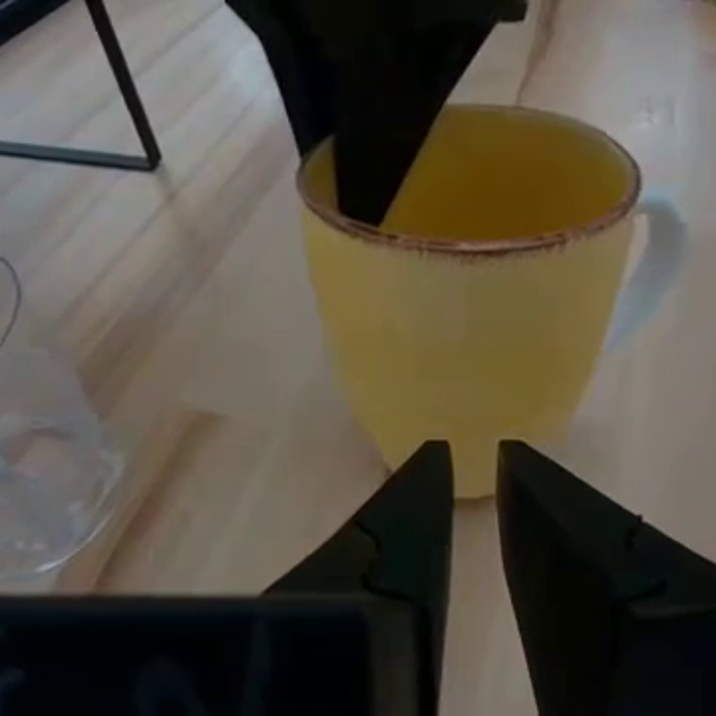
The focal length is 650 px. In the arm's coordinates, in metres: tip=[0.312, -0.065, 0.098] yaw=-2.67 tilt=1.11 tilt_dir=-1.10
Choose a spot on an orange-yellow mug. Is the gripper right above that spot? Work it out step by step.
Orange-yellow mug: at (464, 299)
Going straight down, the gripper lands at: (454, 683)
Gap right in the picture ≈ -0.001 m
Gap up in the picture ≈ 0.042 m
Picture right, in the arm's axes = (cos(yaw), sin(yaw)) = (cos(-2.67), sin(-2.67)) = (-0.891, -0.454)
Picture up, in the arm's axes = (-sin(yaw), cos(yaw)) = (0.454, -0.891)
Move = gap right · picture right + gap up · picture up = -0.001 · (-0.891, -0.454) + 0.042 · (0.454, -0.891) = (0.020, -0.037) m
Goal = tip + move = (0.312, -0.065) + (0.020, -0.037) = (0.332, -0.102) m
Length of the move = √(0.020² + (-0.037)²) = 0.042 m
Lined up (within 0.02 m)? 0.042 ≥ 0.02, so no
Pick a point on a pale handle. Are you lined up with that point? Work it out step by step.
Pale handle: at (661, 251)
Going straight down, the gripper lands at: (454, 683)
Gap right in the picture ≈ 0.099 m
Gap up in the picture ≈ 0.179 m
Picture right, in the arm's axes = (cos(yaw), sin(yaw)) = (cos(-2.67), sin(-2.67)) = (-0.891, -0.454)
Picture up, in the arm's axes = (-sin(yaw), cos(yaw)) = (0.454, -0.891)
Move = gap right · picture right + gap up · picture up = 0.099 · (-0.891, -0.454) + 0.179 · (0.454, -0.891) = (-0.007, -0.204) m
Goal = tip + move = (0.312, -0.065) + (-0.007, -0.204) = (0.305, -0.269) m
Length of the move = √((-0.007)² + (-0.204)²) = 0.204 m
Lined up (within 0.02 m)? 0.204 ≥ 0.02, so no
